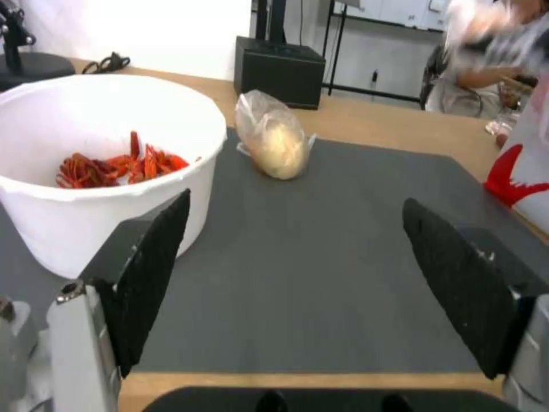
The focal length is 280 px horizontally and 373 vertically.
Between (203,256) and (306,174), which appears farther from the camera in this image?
(306,174)

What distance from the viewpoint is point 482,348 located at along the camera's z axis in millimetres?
81

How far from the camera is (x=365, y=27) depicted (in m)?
3.201

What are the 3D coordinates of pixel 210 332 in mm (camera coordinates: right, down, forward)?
(-57, 83, 250)

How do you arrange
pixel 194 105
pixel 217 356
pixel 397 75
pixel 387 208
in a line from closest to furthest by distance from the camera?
pixel 217 356 → pixel 194 105 → pixel 387 208 → pixel 397 75

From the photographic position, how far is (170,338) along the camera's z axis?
0.786 feet

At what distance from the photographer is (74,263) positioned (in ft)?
0.806

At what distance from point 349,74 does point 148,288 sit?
367.5 cm

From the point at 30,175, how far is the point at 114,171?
9.1 centimetres

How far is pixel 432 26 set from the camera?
3.072 meters

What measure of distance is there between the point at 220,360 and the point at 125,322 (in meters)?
0.170

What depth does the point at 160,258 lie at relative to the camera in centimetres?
10.0

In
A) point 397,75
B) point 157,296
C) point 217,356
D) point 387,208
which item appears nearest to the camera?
point 157,296

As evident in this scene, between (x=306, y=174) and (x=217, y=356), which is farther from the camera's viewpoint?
(x=306, y=174)

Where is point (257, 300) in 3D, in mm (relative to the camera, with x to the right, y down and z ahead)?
(-17, 70, 280)

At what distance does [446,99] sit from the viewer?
211.4 cm

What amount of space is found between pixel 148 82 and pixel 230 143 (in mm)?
162

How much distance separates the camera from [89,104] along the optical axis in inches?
13.86

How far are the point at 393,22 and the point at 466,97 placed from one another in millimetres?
1400

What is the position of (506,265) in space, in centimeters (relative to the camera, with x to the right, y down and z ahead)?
(6.5, 1.2, 7.7)

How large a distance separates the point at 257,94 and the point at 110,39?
501 mm

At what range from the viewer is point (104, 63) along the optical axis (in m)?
0.679

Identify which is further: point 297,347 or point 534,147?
point 534,147
